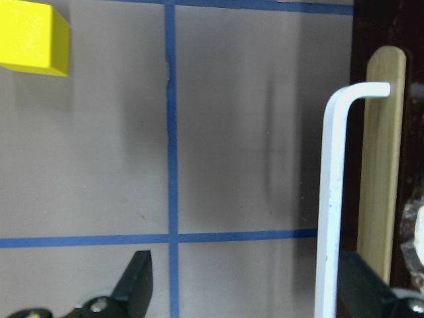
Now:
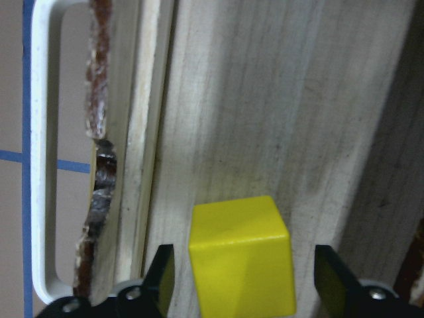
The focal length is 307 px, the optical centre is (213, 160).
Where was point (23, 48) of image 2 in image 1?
[173, 140]
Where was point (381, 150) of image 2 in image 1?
out of view
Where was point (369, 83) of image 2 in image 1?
out of view
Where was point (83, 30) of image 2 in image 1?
[222, 117]
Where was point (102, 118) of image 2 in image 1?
out of view
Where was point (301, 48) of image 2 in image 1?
out of view
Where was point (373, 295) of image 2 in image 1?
on the gripper
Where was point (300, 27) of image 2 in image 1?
out of view
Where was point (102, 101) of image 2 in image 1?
out of view
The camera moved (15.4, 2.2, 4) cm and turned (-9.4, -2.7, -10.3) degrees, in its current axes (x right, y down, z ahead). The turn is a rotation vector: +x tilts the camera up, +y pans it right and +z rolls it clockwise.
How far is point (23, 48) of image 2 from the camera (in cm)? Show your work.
Same point in image 1: (173, 140)
Lens distortion: small
Without the rotation = (173, 140) rotated by (9.4, 2.7, 10.3) degrees = (196, 83)
Disparity in x = 196 − 23 = 173 px
Pixels from centre = 196 − 213 = -17 px
Depth = (focal length × move right − pixels from centre × move ahead) / disparity = (307 × 15.4 − (-17) × 4) / 173 = (4727.8 − (-68)) / 173 = 4795.8 / 173 = 27.7 cm
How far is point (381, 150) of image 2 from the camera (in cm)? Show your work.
Same point in image 1: out of view, so can't triangulate
Estimated depth ≈ 18.2 cm
